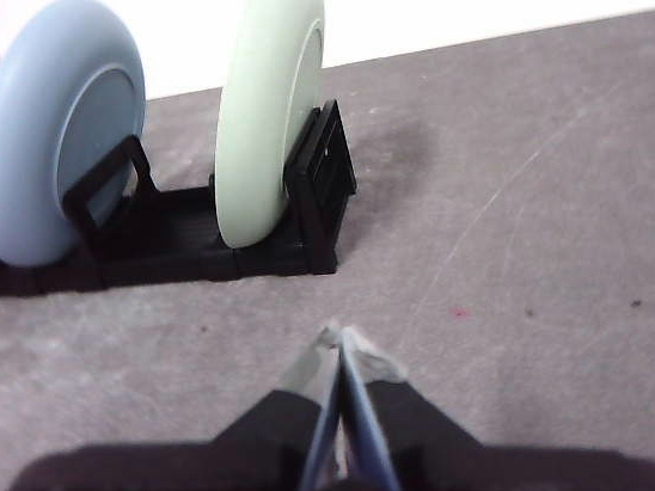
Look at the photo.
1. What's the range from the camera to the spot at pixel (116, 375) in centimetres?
Depth: 33 cm.
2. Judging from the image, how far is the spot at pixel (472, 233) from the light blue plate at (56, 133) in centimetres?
approx 27 cm
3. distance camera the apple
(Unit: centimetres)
There isn't an apple in this view.
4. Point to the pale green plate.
(267, 94)
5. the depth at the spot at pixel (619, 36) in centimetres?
Roughly 59 cm from the viewpoint.
